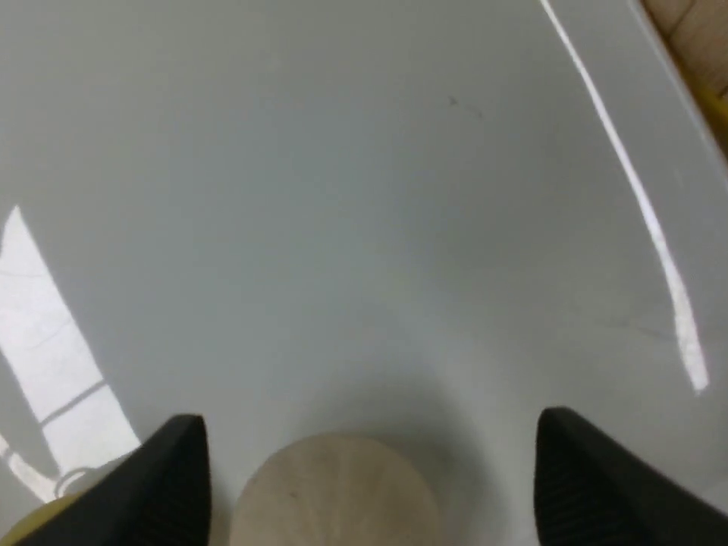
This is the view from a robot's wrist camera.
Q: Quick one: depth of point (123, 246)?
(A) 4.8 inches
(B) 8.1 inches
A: B
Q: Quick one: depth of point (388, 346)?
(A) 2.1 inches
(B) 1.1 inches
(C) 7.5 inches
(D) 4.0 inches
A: C
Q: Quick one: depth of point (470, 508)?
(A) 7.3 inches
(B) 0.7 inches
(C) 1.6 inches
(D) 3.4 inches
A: A
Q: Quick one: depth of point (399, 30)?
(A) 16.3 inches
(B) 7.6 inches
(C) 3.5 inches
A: B
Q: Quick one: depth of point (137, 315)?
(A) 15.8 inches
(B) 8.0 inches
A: B
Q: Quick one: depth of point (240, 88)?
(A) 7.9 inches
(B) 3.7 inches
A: A
